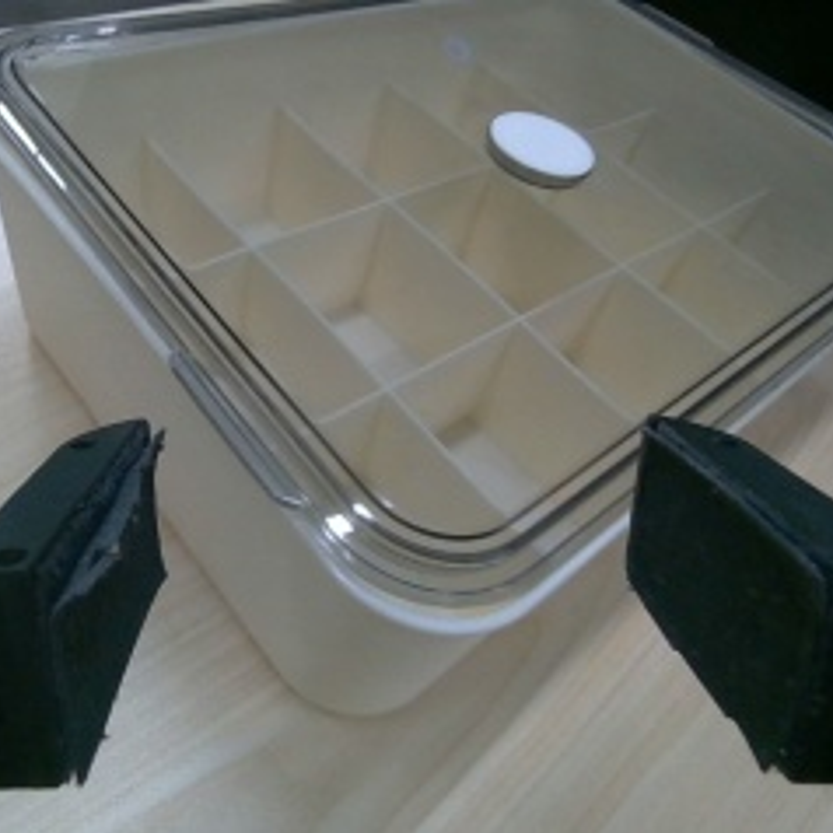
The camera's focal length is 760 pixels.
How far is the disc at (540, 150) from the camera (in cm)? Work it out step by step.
Real size ≈ 3.3 cm
Opposite edges: (492, 126), (586, 173)
Size in pixels = √((586 − 492)² + (173 − 126)²) = 105 px
Distance from the camera = focal length × real size / size in pixels = 760 × 3.3 / 105 = 23.9 cm
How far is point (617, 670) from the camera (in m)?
0.22
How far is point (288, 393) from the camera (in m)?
0.15
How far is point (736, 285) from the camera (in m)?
0.29
